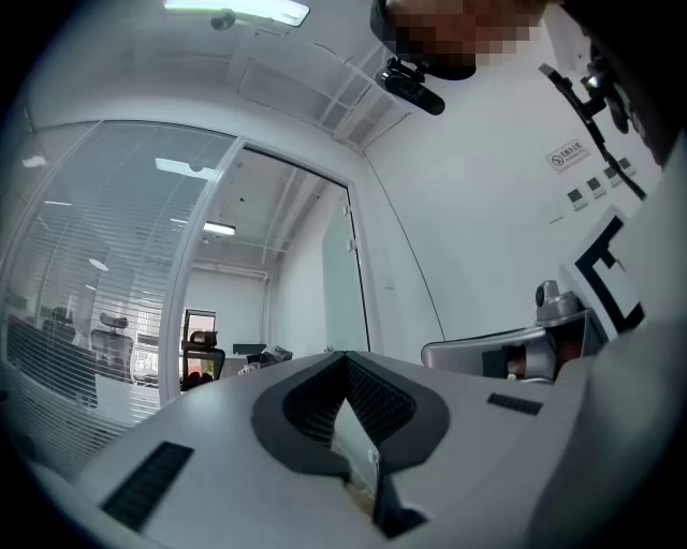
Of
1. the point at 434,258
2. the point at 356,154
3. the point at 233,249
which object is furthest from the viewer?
the point at 233,249

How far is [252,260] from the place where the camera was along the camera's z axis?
4.374 m

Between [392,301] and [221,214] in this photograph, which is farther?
[221,214]

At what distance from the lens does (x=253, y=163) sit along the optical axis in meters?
2.211

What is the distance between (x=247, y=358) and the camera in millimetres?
2151

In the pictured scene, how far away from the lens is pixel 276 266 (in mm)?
4772

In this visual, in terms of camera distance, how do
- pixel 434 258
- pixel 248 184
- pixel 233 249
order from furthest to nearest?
pixel 233 249 > pixel 248 184 > pixel 434 258

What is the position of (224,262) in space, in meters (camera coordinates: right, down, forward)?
(-3.177, -0.286, 3.709)

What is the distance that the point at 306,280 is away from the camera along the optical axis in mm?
2683

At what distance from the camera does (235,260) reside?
409.7cm

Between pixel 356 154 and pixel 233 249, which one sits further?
pixel 233 249

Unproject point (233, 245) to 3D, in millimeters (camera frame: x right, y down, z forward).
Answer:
(-3247, -814, 4138)

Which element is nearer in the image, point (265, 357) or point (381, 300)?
point (381, 300)

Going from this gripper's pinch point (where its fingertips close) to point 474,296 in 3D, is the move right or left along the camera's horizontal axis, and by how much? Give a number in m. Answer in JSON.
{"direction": "right", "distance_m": 0.668}

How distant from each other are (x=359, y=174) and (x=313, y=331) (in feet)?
6.727

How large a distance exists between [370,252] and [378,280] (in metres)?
0.213

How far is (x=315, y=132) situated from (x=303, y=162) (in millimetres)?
737

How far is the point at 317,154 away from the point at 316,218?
1.568 meters

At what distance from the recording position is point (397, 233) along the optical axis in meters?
1.209

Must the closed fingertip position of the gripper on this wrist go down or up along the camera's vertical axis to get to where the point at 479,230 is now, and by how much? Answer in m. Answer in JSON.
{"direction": "up", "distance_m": 0.290}

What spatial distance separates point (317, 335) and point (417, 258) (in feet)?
5.333

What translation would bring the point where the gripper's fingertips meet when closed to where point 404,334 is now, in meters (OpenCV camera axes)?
(0.382, 0.355, 0.902)

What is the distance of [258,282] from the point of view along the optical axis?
172.21 inches

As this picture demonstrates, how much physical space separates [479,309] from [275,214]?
3.508 meters

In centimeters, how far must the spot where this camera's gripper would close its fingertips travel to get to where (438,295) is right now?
94.9

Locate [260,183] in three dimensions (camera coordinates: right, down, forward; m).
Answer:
(-1.591, -1.668, 2.611)

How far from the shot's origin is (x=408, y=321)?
1.011m
